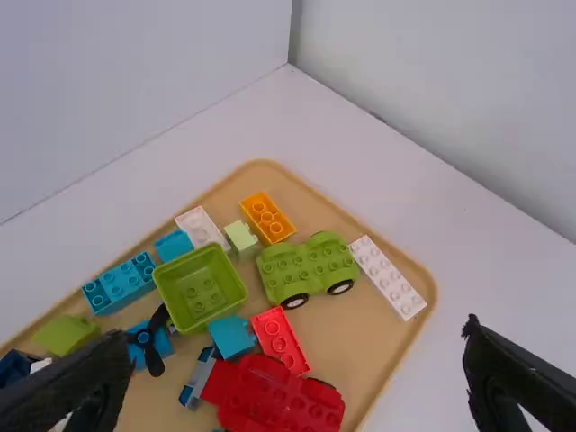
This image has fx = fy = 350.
Q1. An arrow in the image starts at the small pale green brick at <241, 235> and ends at the white brick at <386, 278>. Ignoring vertical movement, which way does it point, left or right?
Options: left | right
A1. right

Q2. Taking x as the pixel column, increasing rightward, which object would argmax over x return: the white brick at <386, 278> or the small pale green brick at <241, 235>?
Options: the white brick | the small pale green brick
A2. the white brick

